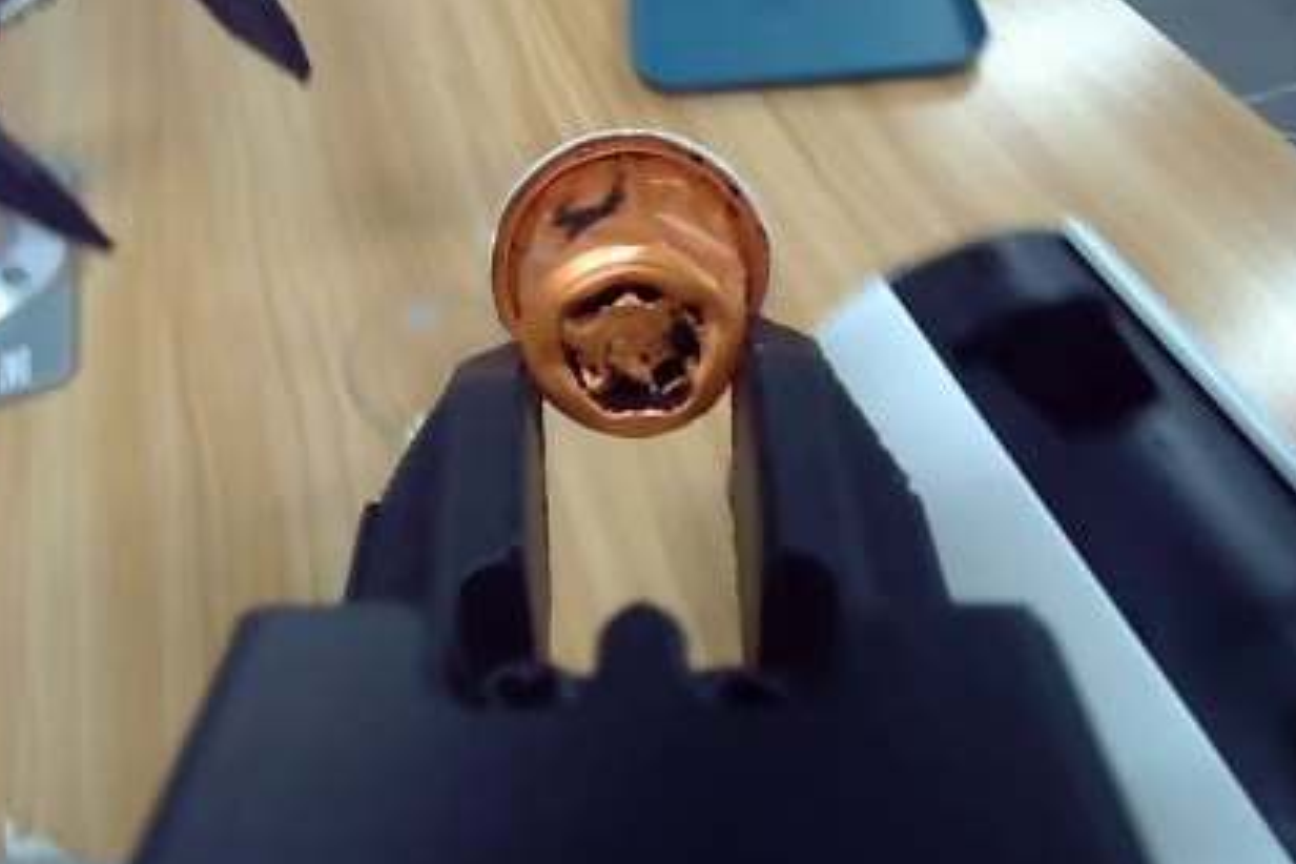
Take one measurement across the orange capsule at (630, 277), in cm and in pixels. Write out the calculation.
Physical size ≈ 3.6 cm
Endpoints: (630, 134), (630, 436)
Size in the image = 436 − 134 = 302 px
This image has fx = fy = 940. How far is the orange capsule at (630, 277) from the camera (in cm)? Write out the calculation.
Depth = focal length × physical size / size in the image = 940 × 3.6 / 302 = 11.2 cm
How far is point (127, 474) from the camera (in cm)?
48.0
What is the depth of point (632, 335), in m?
0.106
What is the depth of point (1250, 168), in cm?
55.6
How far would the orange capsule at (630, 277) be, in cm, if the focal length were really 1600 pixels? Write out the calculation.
Depth = focal length × physical size / size in the image = 1600 × 3.6 / 302 = 19.1 cm
